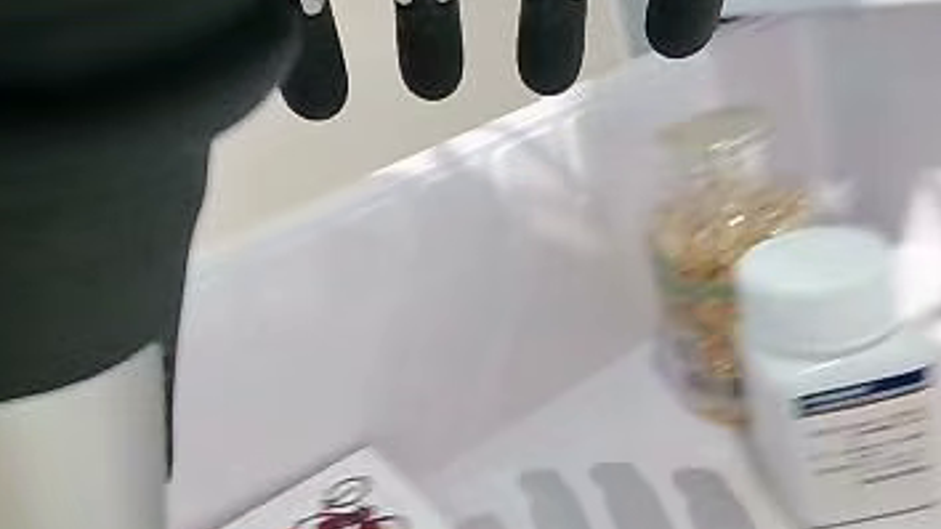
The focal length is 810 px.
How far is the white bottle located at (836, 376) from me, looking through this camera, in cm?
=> approximately 20.7 cm
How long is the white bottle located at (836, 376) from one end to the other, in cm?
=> approximately 7.8 cm
